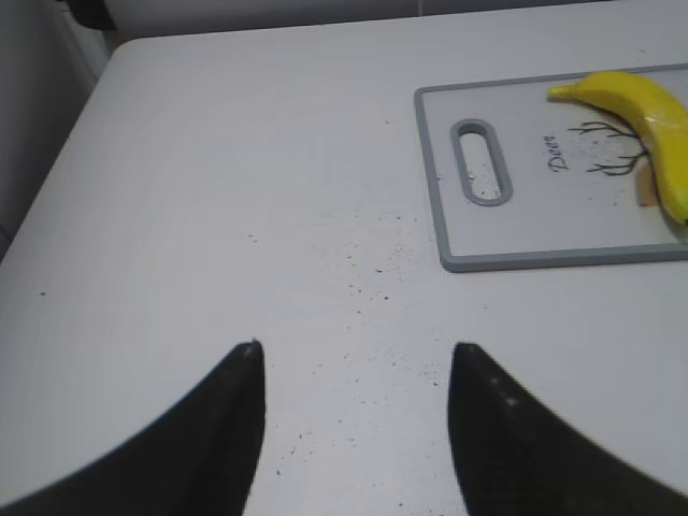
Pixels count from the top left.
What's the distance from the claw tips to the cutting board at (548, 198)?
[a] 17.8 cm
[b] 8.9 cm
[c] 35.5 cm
c
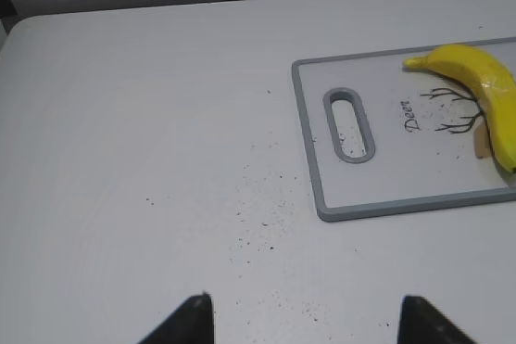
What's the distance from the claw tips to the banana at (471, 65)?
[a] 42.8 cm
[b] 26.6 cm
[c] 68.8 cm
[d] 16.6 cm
a
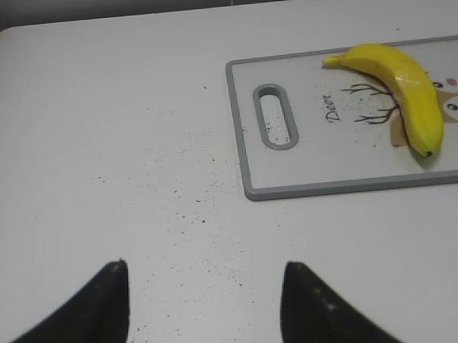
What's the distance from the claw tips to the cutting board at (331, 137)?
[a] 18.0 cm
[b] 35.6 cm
b
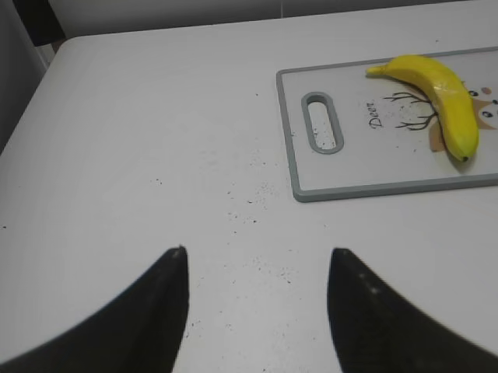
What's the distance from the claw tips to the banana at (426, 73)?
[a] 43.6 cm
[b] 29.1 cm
a
